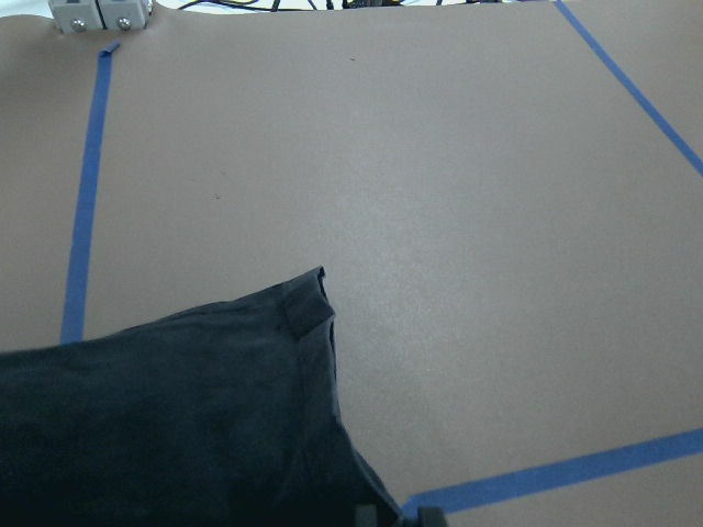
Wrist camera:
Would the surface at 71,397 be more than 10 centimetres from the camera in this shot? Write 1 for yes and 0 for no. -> 1
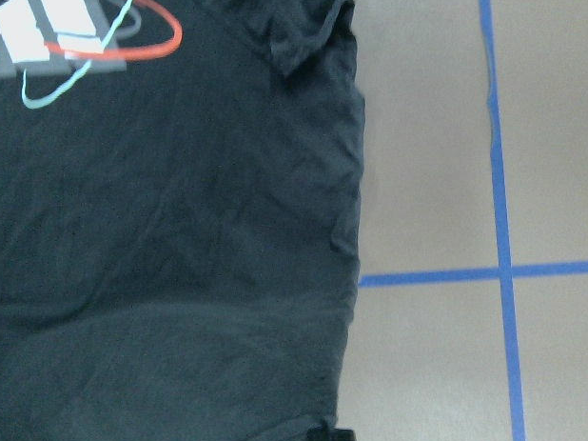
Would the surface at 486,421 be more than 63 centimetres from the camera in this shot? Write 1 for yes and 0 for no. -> 0
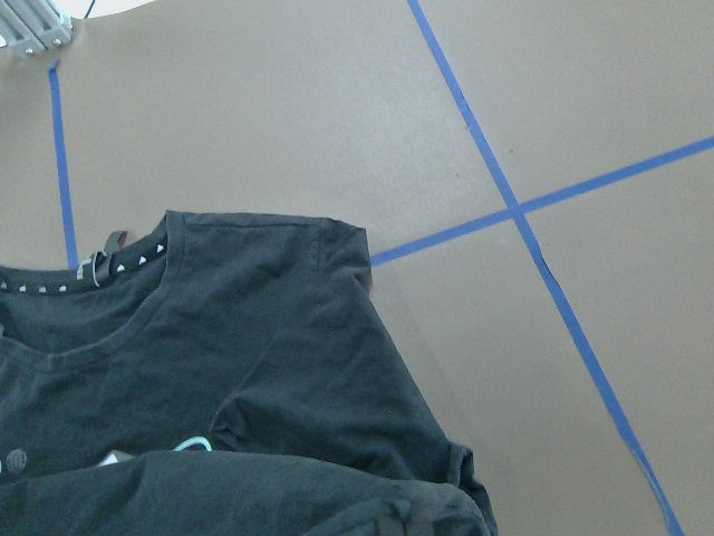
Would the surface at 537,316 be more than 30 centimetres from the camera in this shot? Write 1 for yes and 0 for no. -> 1
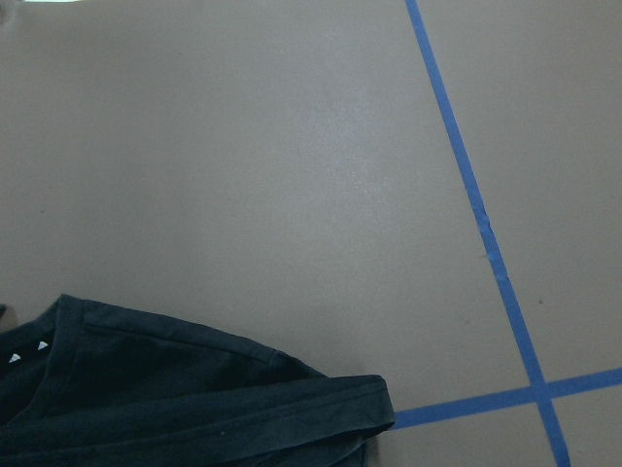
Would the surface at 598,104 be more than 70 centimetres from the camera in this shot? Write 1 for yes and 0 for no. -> 0
